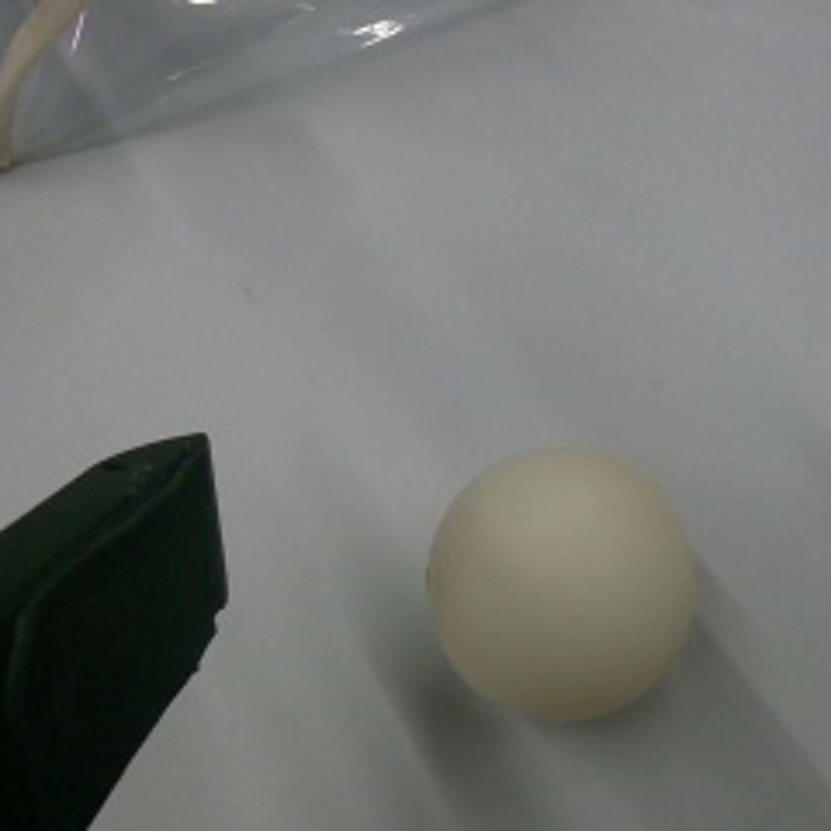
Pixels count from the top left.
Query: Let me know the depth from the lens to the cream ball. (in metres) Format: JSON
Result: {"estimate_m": 0.094}
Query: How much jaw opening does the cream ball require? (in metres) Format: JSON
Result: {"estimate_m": 0.037}
